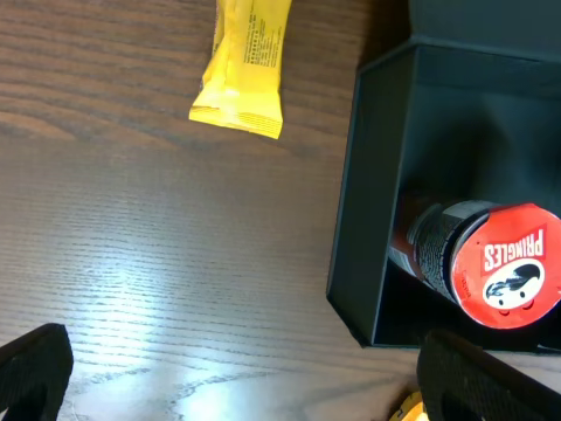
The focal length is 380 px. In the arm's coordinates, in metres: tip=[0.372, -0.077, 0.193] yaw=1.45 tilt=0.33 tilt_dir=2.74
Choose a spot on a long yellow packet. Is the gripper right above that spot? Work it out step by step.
Long yellow packet: pixel (237, 103)
Spot straight below the gripper: (215, 218)
Offset right in the picture ≈ 0.013 m
Offset up in the picture ≈ 0.084 m
Picture right, in the arm's axes = (cos(yaw), sin(yaw)) = (cos(1.45), sin(1.45)) = (0.121, 0.993)
Picture up, in the arm's axes = (-sin(yaw), cos(yaw)) = (-0.993, 0.121)
Move = offset right × picture right + offset up × picture up = 0.013 × (0.121, 0.993) + 0.084 × (-0.993, 0.121) = (-0.082, 0.023) m
New position = tip + move = (0.372, -0.077) + (-0.082, 0.023) = (0.290, -0.054) m
Length of the move = √((-0.082)² + 0.023²) = 0.085 m
Lined up (within 0.02 m)? 0.085 ≥ 0.02, so no
